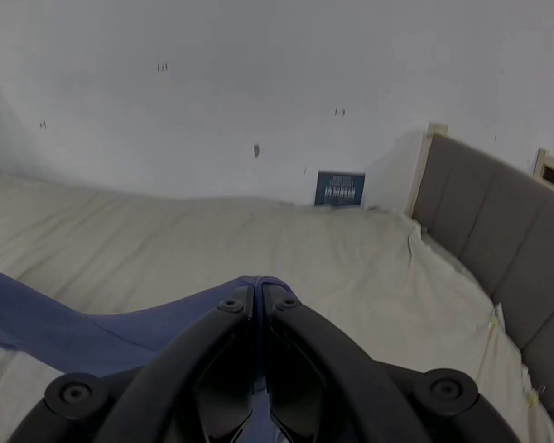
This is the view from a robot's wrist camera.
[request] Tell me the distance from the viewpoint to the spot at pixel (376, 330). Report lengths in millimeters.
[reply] Estimated at 432 mm.
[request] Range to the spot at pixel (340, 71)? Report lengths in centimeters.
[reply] About 71.3 cm from the camera.
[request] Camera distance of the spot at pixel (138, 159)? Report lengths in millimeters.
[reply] Somewhere near 847 mm.
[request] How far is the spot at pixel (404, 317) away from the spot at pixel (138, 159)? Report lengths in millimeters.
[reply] About 956 mm, straight-line.
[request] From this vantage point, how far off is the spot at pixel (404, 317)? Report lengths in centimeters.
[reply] It's about 45.1 cm away.
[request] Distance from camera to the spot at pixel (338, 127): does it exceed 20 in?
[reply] yes
